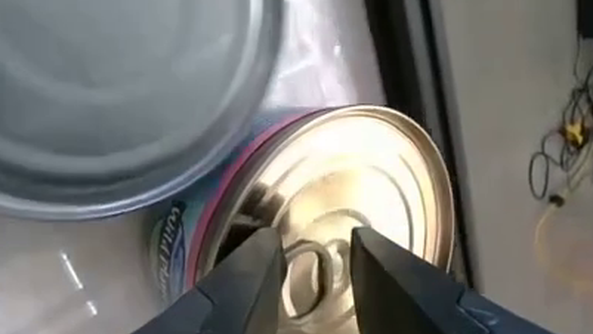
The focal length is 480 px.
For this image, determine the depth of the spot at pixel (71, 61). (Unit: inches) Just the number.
4.0
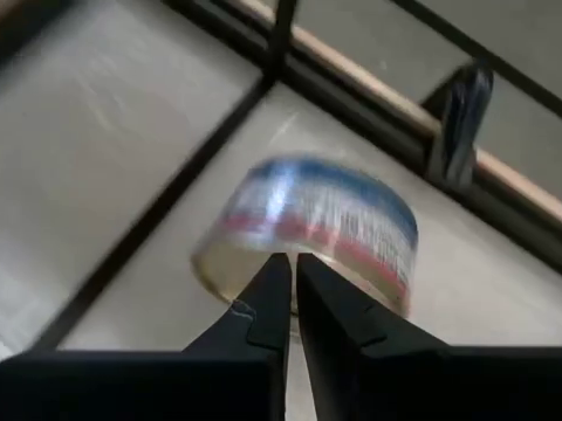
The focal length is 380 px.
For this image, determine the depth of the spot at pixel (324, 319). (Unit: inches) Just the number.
3.1
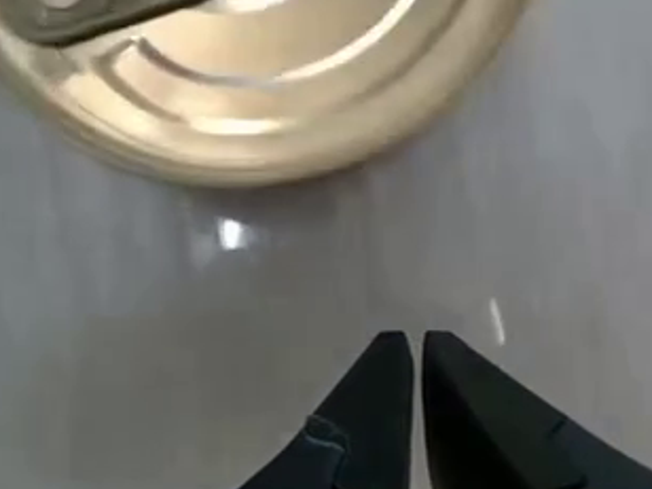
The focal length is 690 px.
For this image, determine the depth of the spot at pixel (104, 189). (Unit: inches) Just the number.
5.3
